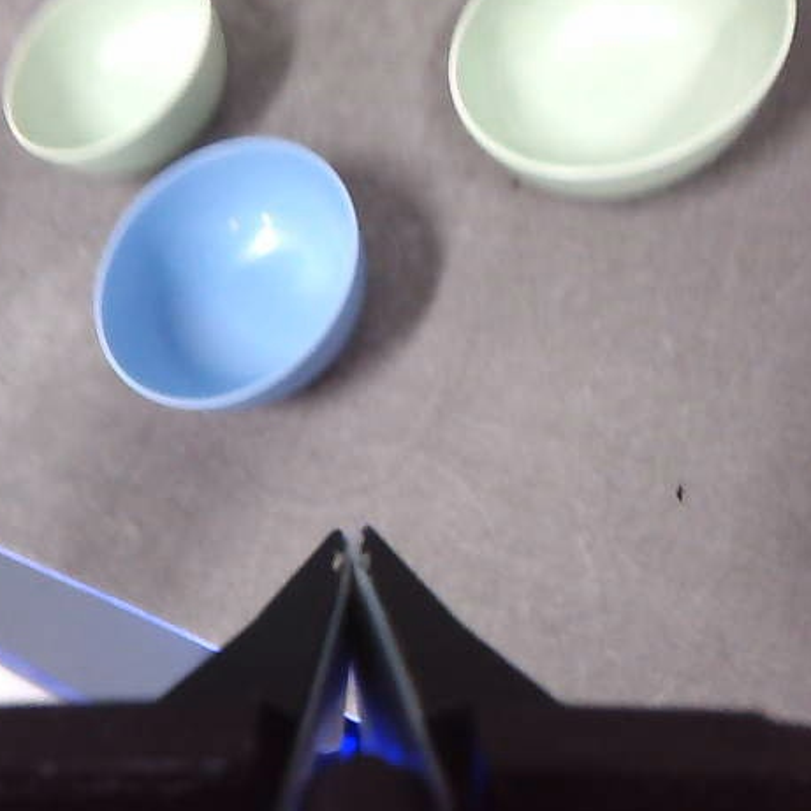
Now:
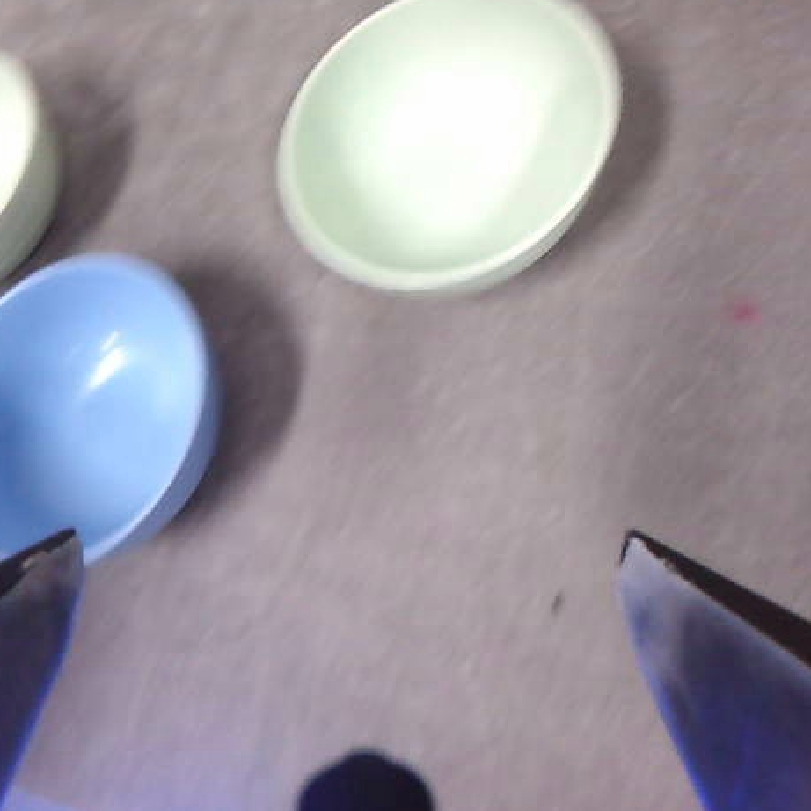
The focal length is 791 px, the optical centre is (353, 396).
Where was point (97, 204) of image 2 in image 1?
[260, 100]
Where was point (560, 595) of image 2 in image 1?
[683, 486]
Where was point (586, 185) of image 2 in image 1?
[763, 89]
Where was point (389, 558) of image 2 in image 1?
[514, 438]
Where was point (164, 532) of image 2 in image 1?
[299, 395]
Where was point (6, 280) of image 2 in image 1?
[170, 162]
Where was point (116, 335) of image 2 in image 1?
[274, 214]
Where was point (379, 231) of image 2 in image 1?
[535, 137]
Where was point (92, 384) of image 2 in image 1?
[242, 261]
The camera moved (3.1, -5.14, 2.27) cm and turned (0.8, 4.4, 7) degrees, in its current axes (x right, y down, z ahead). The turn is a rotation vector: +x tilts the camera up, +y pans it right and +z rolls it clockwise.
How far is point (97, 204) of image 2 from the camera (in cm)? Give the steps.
In image 1: (260, 100)
Lens distortion: small
Without the rotation = (260, 100) rotated by (-0.8, -4.4, -7) degrees = (163, 126)
Disparity in y = 126 - 204 = -78 px
Pixels from centre = 126 - 396 = -270 px
Depth = (focal length * move down - pixels from centre * move ahead) / disparity = (791 * (-5.14) - (-270) * 2.27) / (-78) = (-4065.74 - (-612.9)) / (-78) = -3452.84 / (-78) = 44.3 cm
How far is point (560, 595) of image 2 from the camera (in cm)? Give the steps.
In image 1: (683, 486)
Lens distortion: small
Without the rotation = (683, 486) rotated by (-0.8, -4.4, -7) degrees = (623, 458)
Disparity in y = 458 - 595 = -137 px
Pixels from centre = 458 - 396 = 62 px
Depth = (focal length * move down - pixels from centre * move ahead) / disparity = (791 * (-5.14) - 62 * 2.27) / (-137) = (-4065.74 - 140.74) / (-137) = -4206.48 / (-137) = 30.7 cm
